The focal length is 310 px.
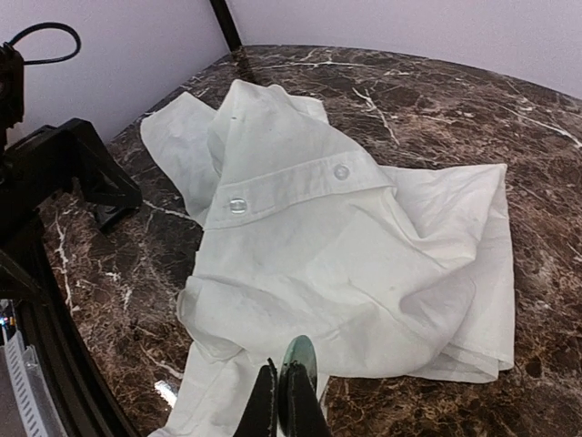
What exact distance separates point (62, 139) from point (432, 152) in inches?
14.73

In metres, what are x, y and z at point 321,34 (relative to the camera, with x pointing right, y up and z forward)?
(0.087, 0.421, 0.619)

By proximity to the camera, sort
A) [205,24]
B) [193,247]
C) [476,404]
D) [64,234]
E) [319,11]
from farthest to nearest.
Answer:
1. [205,24]
2. [319,11]
3. [64,234]
4. [193,247]
5. [476,404]

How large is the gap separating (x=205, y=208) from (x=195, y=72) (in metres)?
0.573

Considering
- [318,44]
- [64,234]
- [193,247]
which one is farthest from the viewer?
[318,44]

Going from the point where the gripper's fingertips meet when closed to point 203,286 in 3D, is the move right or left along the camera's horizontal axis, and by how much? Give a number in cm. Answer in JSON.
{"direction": "left", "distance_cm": 5.5}

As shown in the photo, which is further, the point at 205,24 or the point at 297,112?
the point at 205,24

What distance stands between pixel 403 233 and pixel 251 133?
0.128m

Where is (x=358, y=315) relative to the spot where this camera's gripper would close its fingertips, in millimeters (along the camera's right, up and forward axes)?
(49, -10, 98)

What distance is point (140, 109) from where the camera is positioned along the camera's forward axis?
67.8 centimetres

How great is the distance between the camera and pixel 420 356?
0.177m

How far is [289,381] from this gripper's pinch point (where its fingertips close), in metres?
0.014

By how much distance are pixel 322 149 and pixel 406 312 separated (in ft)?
0.425

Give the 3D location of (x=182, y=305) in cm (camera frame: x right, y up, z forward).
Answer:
(-7.9, -6.7, 22.8)

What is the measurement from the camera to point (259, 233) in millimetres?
230

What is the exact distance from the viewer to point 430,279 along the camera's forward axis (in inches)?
7.08

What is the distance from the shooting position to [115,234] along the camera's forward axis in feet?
1.322

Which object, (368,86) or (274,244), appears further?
(368,86)

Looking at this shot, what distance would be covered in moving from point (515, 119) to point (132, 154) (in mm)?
650

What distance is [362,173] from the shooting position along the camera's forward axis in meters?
0.235

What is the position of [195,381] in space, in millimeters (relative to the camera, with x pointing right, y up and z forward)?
(-76, -140, 239)

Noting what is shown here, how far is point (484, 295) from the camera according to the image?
211 mm

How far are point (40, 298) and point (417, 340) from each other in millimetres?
226

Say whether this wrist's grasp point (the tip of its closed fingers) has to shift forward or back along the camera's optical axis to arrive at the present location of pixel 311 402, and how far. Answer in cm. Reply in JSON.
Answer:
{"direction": "back", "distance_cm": 2.4}

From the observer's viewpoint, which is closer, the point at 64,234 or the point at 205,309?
the point at 205,309

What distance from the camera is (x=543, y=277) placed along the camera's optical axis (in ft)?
0.681

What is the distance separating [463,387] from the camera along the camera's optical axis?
182mm
